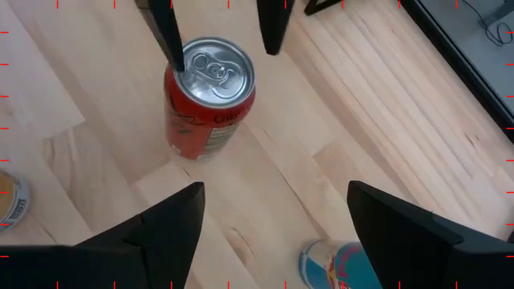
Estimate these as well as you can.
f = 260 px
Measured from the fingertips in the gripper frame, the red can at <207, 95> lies 4.0 centimetres left, 2.8 centimetres up and 6.8 centimetres forward.
